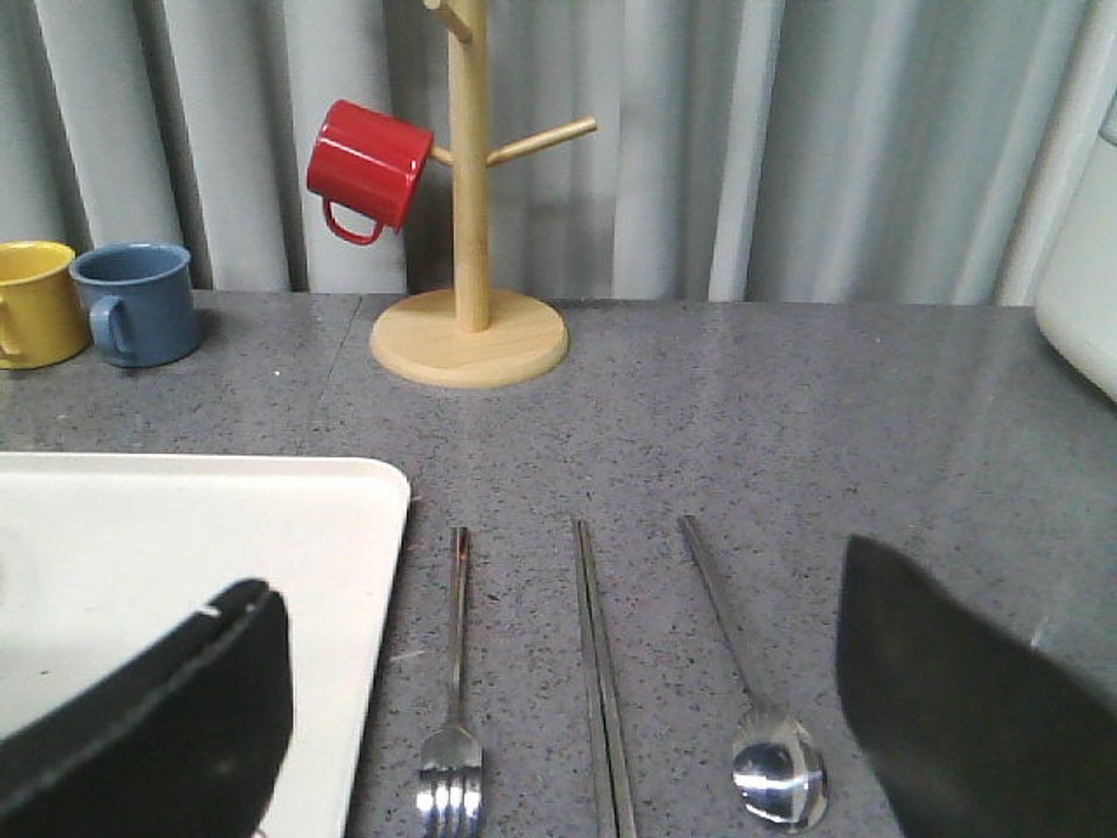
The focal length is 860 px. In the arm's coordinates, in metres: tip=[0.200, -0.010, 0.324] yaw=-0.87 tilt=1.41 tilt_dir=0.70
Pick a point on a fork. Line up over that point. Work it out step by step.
Fork: pixel (456, 700)
Going straight down, the gripper lands: below the image
Gap right in the image ≈ -0.049 m
Gap up in the image ≈ 0.171 m
Image right, in the arm's axes = (cos(yaw), sin(yaw)) = (cos(-0.87), sin(-0.87)) = (0.645, -0.764)
Image up, in the arm's axes = (-sin(yaw), cos(yaw)) = (0.764, 0.645)
Move = gap right × image right + gap up × image up = -0.049 × (0.645, -0.764) + 0.171 × (0.764, 0.645) = (0.099, 0.148) m
Target = tip + move = (0.200, -0.010) + (0.099, 0.148) = (0.299, 0.138) m
Length of the move = √(0.099² + 0.148²) = 0.178 m
Lined up before moving (within 0.02 m)? 0.178 ≥ 0.02, so no
